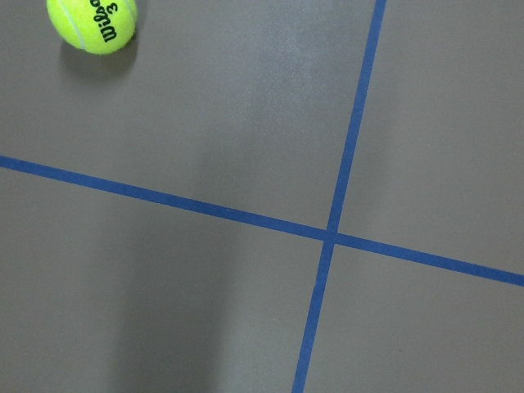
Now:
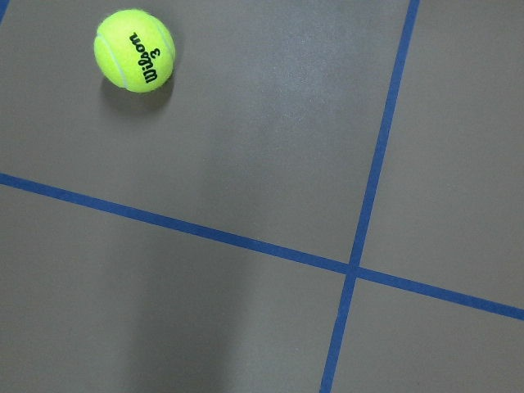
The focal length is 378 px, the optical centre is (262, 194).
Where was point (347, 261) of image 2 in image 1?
[325, 227]
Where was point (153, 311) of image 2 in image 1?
[124, 284]
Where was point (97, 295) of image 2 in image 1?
[65, 269]
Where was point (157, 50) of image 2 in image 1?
[114, 4]
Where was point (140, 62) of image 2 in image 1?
[96, 18]
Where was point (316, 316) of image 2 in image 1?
[294, 284]
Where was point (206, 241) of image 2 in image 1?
[177, 211]
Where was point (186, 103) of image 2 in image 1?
[151, 66]
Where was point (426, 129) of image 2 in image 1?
[406, 88]
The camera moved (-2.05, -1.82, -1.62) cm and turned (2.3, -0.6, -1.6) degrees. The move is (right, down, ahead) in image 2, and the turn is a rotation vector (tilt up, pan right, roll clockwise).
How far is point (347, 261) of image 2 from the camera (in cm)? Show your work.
Match in image 1: (325, 227)
Lens distortion: small
Corrected for the turn = (325, 227) rotated by (-2.3, 0.6, 1.6) degrees = (328, 244)
Parallax in x = 328 − 347 = -19 px
Pixels from centre = 328 − 262 = 66 px
Depth = (focal length × move right − pixels from centre × move ahead) / parallax = (378 × (-2.05) − 66 × (-1.62)) / (-19) = (-774.9 − (-106.92)) / (-19) = -667.98 / (-19) = 35.2 cm
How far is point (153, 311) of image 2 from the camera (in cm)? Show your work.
Match in image 1: (124, 284)
Lens distortion: small
Corrected for the turn = (124, 284) rotated by (-2.3, 0.6, 1.6) degrees = (124, 296)
Parallax in x = 124 − 153 = -29 px
Pixels from centre = 124 − 262 = -138 px
Depth = (focal length × move right − pixels from centre × move ahead) / parallax = (378 × (-2.05) − (-138) × (-1.62)) / (-29) = (-774.9 − 223.56) / (-29) = -998.46 / (-29) = 34.4 cm
